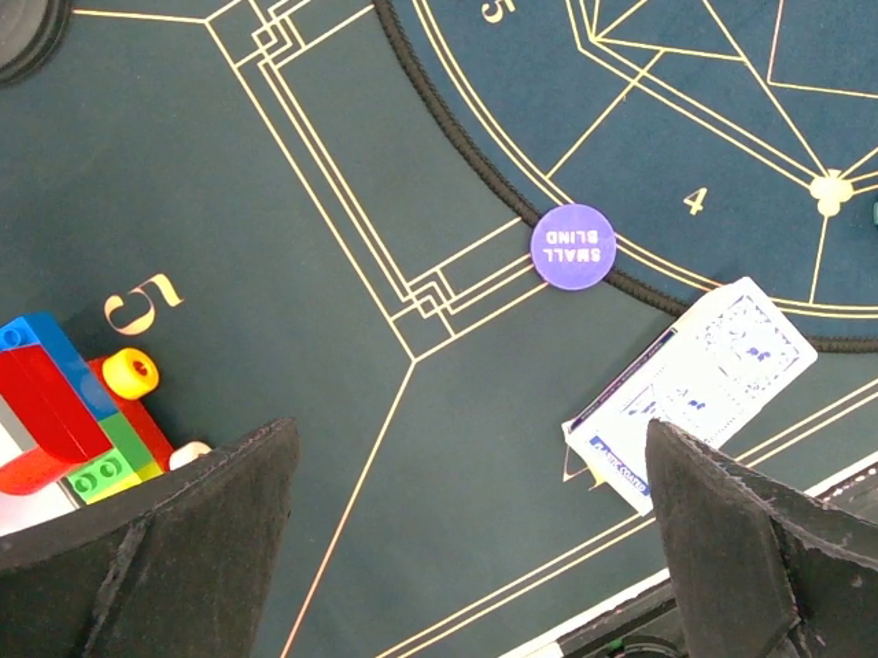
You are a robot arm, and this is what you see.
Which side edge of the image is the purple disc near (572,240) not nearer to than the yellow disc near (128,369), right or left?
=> Left.
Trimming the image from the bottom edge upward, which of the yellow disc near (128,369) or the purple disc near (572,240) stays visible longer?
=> The purple disc.
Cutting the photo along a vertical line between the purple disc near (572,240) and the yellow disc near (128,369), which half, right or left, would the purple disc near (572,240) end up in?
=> Right.
